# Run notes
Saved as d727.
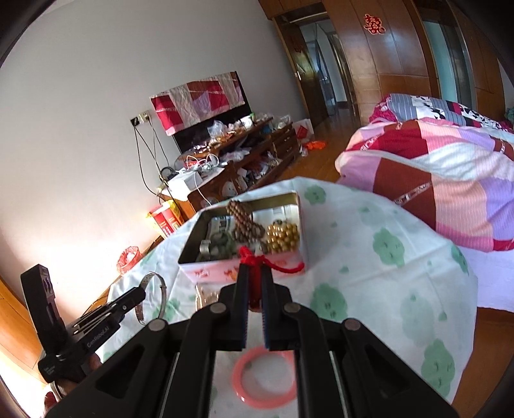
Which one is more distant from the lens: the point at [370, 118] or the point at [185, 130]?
Comparing the point at [185, 130] and the point at [370, 118], the more distant object is the point at [185, 130].
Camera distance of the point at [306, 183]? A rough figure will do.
From where the picture was taken, the point at [306, 183] is about 16 inches away.
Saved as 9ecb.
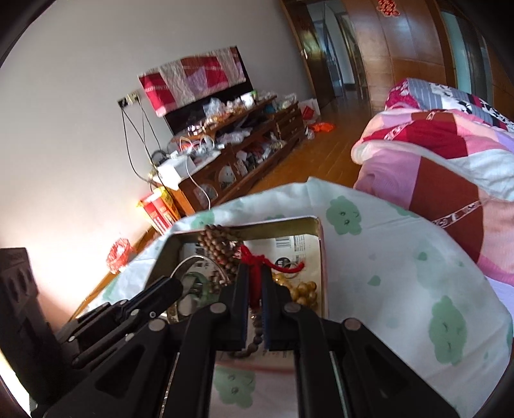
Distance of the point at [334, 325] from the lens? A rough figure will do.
From the viewpoint of this photo, the point at [334, 325] is 3 inches away.
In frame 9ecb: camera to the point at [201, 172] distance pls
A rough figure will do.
Along the camera's viewing axis, the point at [201, 172] is 43 inches out.
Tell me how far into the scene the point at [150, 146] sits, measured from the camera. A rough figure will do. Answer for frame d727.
From where the picture was taken, the point at [150, 146] is about 52 inches away.
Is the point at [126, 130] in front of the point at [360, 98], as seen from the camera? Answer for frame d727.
Yep
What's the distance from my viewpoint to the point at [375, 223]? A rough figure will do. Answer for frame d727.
From the lens, the point at [375, 223] is about 10 inches away.
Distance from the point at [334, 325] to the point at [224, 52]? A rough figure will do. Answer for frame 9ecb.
The point at [334, 325] lies at a distance from the point at [224, 52] of about 73 inches.
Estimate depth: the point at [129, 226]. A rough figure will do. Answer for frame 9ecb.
Along the camera's viewing axis, the point at [129, 226] is 51 inches out.
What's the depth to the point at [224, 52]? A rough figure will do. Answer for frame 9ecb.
The camera's distance to the point at [224, 52] comes out to 47 inches.
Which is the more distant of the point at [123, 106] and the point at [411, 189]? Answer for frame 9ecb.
Of the two, the point at [123, 106] and the point at [411, 189], the farther is the point at [123, 106].
